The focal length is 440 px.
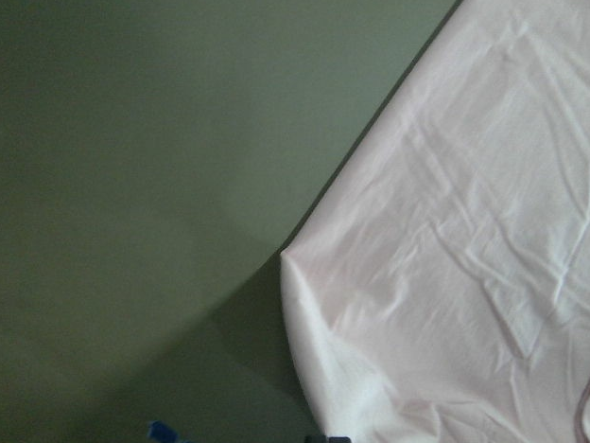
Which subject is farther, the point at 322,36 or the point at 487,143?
the point at 487,143

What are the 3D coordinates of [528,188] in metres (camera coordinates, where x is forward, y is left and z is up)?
(0.327, -0.174, 0.024)

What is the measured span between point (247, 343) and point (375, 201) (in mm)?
126

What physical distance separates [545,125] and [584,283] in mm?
129

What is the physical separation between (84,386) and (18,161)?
0.134m

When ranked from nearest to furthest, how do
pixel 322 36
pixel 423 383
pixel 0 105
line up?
pixel 0 105, pixel 322 36, pixel 423 383

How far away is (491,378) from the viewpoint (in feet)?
1.071

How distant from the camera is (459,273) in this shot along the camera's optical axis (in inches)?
12.32

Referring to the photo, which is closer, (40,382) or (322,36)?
(40,382)

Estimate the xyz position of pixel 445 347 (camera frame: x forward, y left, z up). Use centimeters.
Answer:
(31.4, -10.8, -9.1)

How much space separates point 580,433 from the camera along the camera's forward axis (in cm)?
35.2

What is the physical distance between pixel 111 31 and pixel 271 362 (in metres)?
0.221

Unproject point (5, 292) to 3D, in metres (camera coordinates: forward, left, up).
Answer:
(0.245, 0.162, -0.039)

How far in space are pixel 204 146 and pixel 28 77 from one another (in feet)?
0.331

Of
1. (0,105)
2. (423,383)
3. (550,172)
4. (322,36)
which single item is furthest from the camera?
(550,172)

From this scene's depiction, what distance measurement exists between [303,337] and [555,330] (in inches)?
8.15

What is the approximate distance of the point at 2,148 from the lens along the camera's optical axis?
0.241m

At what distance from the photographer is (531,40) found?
322mm

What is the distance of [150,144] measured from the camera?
0.261m

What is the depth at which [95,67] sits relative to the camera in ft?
0.823

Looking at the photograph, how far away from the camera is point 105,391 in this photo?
0.260 meters

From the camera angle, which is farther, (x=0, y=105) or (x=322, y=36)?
(x=322, y=36)

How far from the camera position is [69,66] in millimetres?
248
